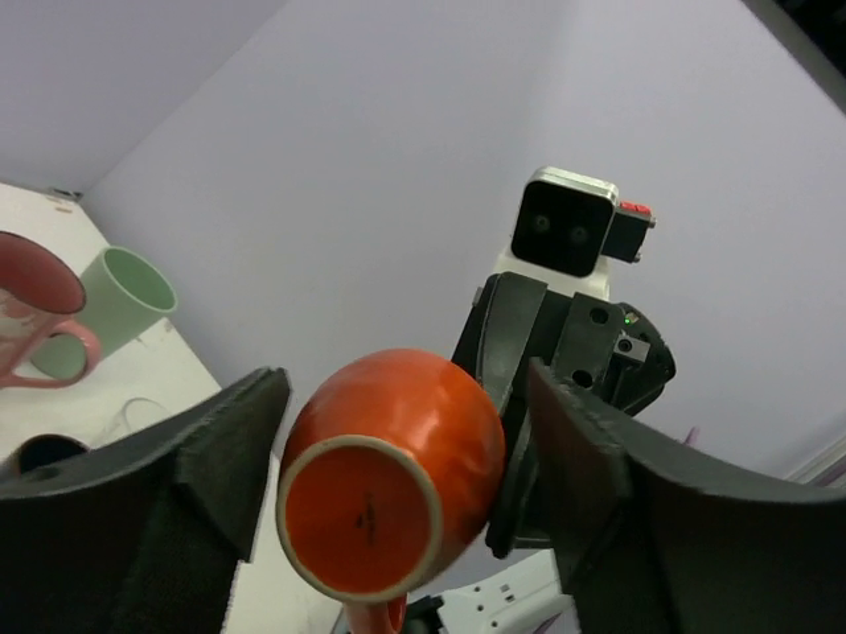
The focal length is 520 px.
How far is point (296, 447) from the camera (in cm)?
11.7
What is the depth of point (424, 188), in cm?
77.9
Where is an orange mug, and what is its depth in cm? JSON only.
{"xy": [394, 455], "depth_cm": 11.1}
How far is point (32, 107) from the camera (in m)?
0.642
